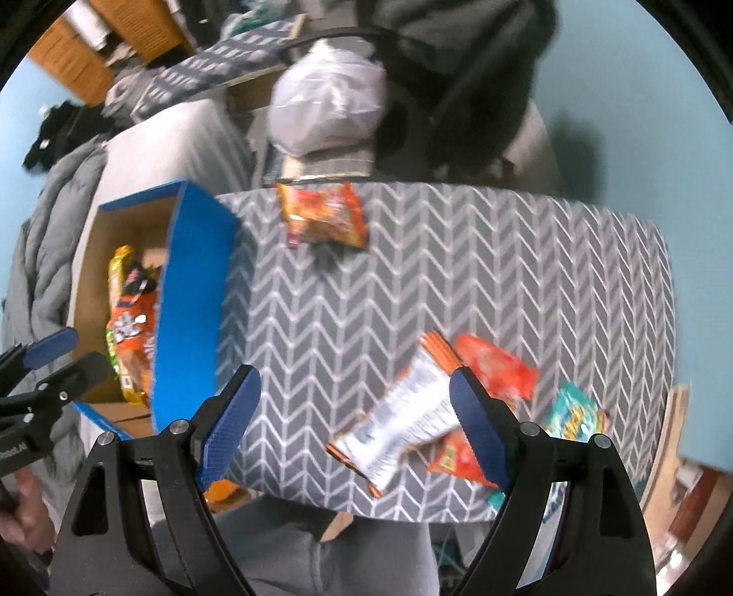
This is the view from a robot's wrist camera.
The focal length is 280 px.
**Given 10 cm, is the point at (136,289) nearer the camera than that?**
No

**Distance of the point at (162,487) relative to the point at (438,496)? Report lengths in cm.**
Around 29.5 cm

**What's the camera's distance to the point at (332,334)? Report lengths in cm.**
Around 29.4 cm

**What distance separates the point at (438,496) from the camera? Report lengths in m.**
Around 0.243 m

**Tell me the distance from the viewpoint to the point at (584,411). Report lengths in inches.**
Around 8.3 in

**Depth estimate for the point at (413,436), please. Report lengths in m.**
Around 0.207 m

